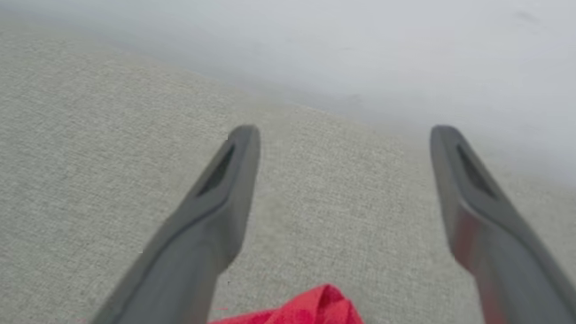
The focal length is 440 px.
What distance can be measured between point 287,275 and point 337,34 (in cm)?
29.0

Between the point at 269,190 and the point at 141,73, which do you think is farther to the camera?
the point at 141,73

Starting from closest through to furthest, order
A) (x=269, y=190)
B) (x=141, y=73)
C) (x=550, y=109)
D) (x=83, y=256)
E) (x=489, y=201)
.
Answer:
(x=489, y=201), (x=83, y=256), (x=269, y=190), (x=141, y=73), (x=550, y=109)

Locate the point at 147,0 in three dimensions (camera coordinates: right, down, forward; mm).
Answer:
(-162, -187, 500)

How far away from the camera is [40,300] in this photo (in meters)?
0.230

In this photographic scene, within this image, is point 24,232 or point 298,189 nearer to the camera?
point 24,232

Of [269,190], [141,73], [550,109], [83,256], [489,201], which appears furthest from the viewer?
[550,109]

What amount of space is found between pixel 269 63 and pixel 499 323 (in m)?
0.466

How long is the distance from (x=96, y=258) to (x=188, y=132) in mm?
109

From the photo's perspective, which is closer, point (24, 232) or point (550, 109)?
point (24, 232)

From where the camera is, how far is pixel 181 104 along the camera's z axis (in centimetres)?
34.5

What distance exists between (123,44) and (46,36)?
0.172m

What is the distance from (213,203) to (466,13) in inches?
15.39

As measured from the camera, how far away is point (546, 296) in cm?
6.3

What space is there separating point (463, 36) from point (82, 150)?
0.351m

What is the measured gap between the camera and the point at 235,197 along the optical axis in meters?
0.091

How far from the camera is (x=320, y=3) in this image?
1.430 ft

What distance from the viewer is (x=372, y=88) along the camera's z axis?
19.28 inches

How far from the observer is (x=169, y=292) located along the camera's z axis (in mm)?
73

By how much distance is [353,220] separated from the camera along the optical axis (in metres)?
0.288

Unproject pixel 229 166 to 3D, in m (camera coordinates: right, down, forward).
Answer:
(-0.012, 0.001, 0.095)

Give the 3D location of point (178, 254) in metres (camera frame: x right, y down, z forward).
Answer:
(-0.019, 0.016, 0.079)

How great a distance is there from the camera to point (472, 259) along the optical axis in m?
0.080
